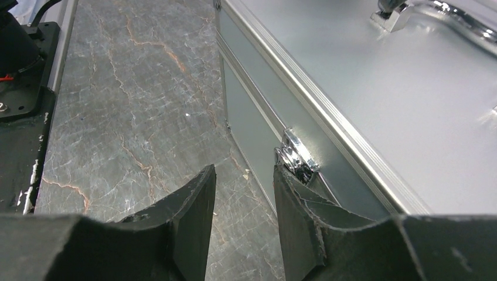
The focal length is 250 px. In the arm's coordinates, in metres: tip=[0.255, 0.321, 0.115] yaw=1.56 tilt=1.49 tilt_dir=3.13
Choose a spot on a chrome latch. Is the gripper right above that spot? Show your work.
Chrome latch: pixel (292, 155)
Where the gripper would land: (241, 224)
Gap right in the image ≈ 0.027 m
Gap up in the image ≈ 0.005 m
Image right, in the arm's axes = (cos(yaw), sin(yaw)) = (cos(1.56), sin(1.56)) = (0.011, 1.000)
Image up, in the arm's axes = (-sin(yaw), cos(yaw)) = (-1.000, 0.011)
Move = gap right * image right + gap up * image up = 0.027 * (0.011, 1.000) + 0.005 * (-1.000, 0.011) = (-0.005, 0.027) m
Goal = tip + move = (0.255, 0.321) + (-0.005, 0.027) = (0.250, 0.348) m
Distance to move = sqrt((-0.005)^2 + 0.027^2) = 0.027 m
Lined up (within 0.02 m)? 0.027 >= 0.02, so no
